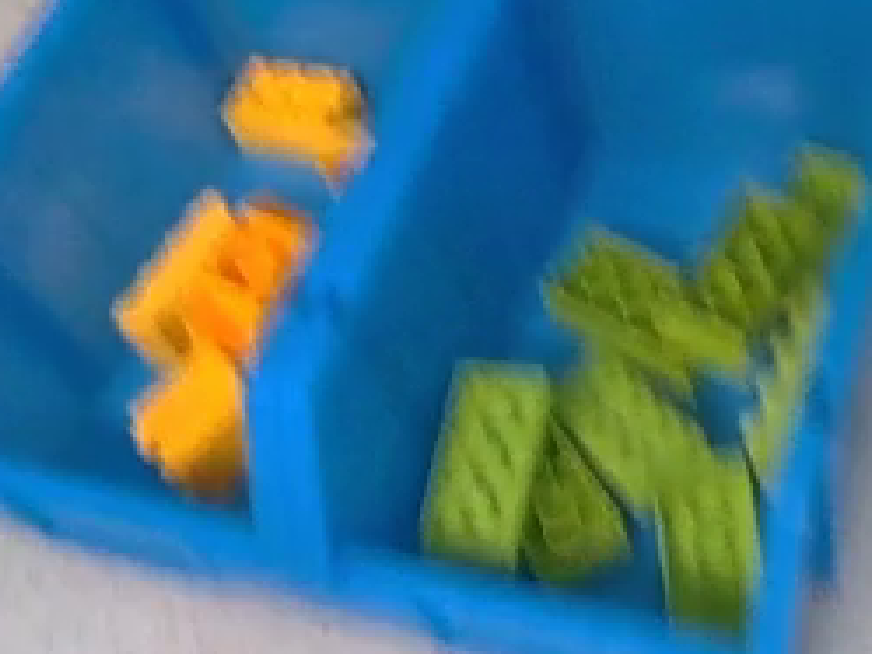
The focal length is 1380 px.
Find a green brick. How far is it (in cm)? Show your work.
Location: (495, 438)
Opposite edges: (440, 450), (535, 474)
Span in pixels = √((535 − 440)² + (474 − 450)²) = 98 px
Real span ≈ 3.3 cm
Depth = focal length × real span ÷ span in pixels = 1380 × 3.3 ÷ 98 = 46.5 cm
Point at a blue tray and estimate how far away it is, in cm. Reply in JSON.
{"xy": [572, 57], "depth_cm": 50.3}
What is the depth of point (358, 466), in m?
0.41
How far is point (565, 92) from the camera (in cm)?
50.8
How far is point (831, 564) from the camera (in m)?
0.44
